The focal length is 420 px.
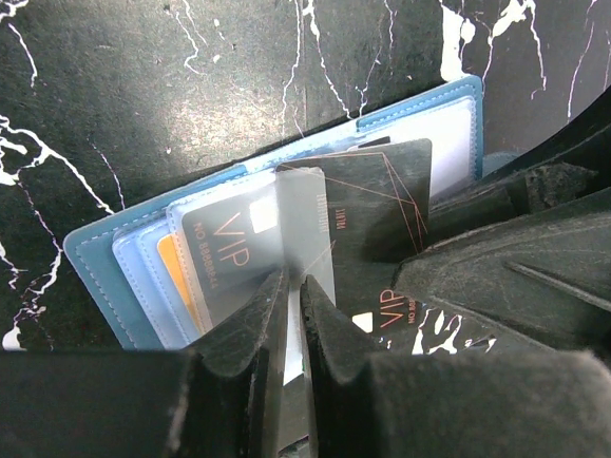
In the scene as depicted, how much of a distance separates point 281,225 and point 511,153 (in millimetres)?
129

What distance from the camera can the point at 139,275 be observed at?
0.399ft

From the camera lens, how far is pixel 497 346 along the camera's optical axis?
288 mm

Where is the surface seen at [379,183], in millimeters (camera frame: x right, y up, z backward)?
(26, 16, -147)

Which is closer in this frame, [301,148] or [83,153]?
[83,153]

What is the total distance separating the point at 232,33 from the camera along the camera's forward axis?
4.54 inches

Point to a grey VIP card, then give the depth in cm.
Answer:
(226, 252), 13.3 cm

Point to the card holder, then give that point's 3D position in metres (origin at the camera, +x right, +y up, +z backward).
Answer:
(103, 278), at (-0.060, -0.015, -0.121)

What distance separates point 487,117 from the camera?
0.183 metres

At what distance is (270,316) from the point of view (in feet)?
0.329

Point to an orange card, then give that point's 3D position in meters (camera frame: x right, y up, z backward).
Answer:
(178,278), at (-0.039, -0.015, -0.128)

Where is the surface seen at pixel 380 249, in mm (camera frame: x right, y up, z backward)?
(28, -8, -156)

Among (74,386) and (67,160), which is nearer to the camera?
(74,386)

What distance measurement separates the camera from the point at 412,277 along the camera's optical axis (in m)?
0.140

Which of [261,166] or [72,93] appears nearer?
[72,93]

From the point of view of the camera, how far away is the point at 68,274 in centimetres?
12.0

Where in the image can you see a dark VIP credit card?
[383, 199]

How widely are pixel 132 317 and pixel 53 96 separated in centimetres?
6.8

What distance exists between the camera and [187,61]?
4.43 inches

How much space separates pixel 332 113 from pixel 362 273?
0.199ft

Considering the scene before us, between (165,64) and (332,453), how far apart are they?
0.331 feet
